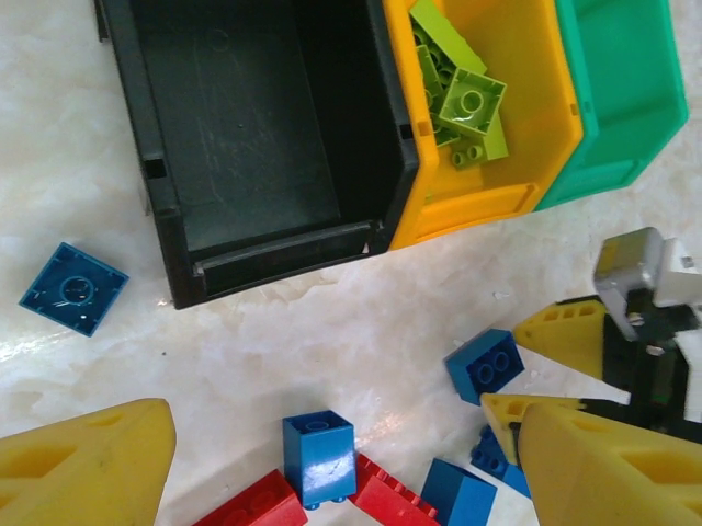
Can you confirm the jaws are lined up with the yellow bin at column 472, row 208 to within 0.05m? Nope.
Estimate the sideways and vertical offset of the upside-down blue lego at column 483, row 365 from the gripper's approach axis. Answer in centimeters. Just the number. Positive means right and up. (9.2, -11.6)
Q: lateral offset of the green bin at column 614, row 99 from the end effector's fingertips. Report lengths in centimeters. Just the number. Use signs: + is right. 21.1
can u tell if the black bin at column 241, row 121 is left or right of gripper left
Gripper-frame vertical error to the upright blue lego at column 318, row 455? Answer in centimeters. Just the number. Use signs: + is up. -11.9
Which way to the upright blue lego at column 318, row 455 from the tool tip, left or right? left
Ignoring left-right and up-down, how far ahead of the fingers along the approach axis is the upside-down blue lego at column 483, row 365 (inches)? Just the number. 6.5
